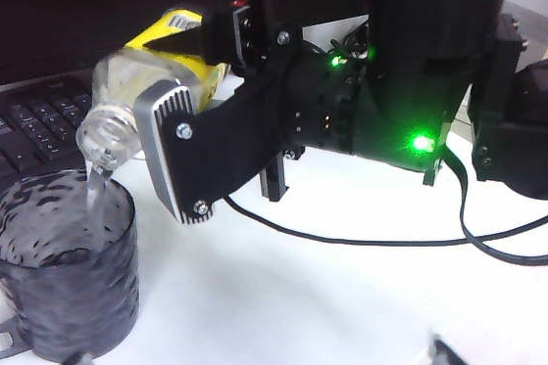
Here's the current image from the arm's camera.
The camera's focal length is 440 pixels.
**Question:** Which way should the cup at (x=64, y=274) slide to reach the farther side edge of the photo, left or right?
**Answer:** right

**Question:** Sweeping sideways from the photo's centre, which direction gets you to the bottle at (x=142, y=69) before you hit the edge, left or right?
**Answer:** left

